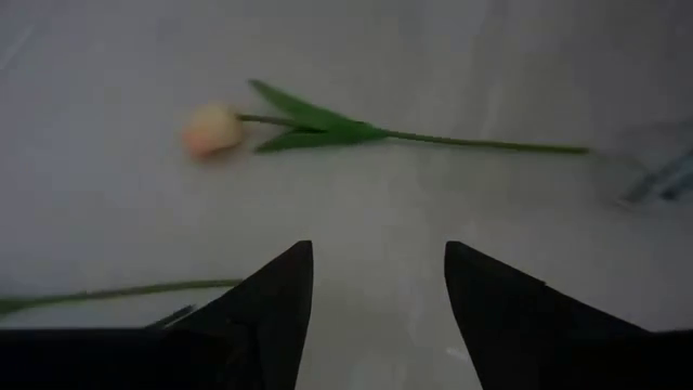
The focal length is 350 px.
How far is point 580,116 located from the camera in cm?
30.6

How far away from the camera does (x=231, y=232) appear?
0.827 ft

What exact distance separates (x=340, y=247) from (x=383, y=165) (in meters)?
0.074

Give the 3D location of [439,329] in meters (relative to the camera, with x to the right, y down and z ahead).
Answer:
(0.063, 0.093, 0.245)

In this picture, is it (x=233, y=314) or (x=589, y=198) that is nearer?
(x=233, y=314)

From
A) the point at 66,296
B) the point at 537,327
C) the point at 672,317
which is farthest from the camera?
the point at 672,317

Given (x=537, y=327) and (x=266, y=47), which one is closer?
(x=537, y=327)

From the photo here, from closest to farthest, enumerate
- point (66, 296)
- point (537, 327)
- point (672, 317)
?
1. point (537, 327)
2. point (66, 296)
3. point (672, 317)

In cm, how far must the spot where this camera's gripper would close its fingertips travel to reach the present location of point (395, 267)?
15.1

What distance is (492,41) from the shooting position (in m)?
0.321

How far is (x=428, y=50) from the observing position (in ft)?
1.024

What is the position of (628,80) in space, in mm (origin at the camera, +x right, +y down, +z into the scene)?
(260, -109, 322)

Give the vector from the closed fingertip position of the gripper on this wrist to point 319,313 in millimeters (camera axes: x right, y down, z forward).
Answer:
(-30, 61, 132)

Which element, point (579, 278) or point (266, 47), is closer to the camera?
point (579, 278)

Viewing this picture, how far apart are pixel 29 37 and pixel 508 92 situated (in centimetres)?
40.3

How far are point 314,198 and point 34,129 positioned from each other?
0.218 meters

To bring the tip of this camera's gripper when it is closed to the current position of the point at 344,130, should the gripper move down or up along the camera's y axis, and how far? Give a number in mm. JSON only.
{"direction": "up", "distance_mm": 71}

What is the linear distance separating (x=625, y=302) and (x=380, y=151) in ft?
0.717

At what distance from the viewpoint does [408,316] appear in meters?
0.246

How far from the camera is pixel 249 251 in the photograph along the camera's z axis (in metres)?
0.250

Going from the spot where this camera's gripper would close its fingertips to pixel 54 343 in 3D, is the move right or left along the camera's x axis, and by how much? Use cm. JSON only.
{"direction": "left", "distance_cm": 4.0}

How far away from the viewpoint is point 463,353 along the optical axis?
242 millimetres

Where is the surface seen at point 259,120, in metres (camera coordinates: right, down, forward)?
(-0.070, -0.060, 0.274)

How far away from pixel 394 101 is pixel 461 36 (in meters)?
0.097

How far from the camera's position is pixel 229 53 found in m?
0.294

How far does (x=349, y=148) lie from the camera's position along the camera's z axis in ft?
0.913

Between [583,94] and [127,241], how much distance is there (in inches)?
15.47
